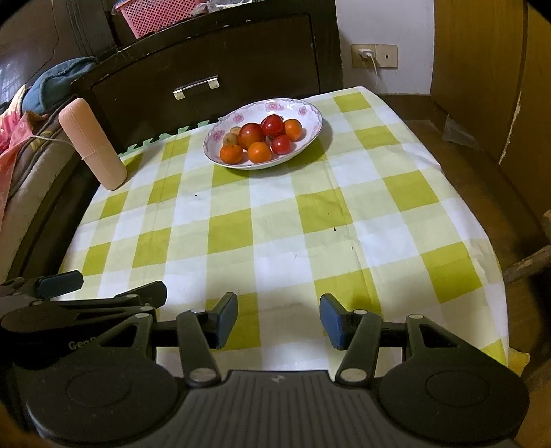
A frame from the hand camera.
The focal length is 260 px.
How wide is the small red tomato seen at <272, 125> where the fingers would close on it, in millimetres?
Around 31 millimetres, I'd say.
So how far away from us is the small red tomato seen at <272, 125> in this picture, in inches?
I'd say 13.2 inches.
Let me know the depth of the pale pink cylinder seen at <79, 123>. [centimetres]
Its depth is about 28.9 centimetres.
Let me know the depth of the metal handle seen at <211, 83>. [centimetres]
It's 39.8 centimetres away.
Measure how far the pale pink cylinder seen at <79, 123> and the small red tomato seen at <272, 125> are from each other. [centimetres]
About 31.6 centimetres, straight-line.
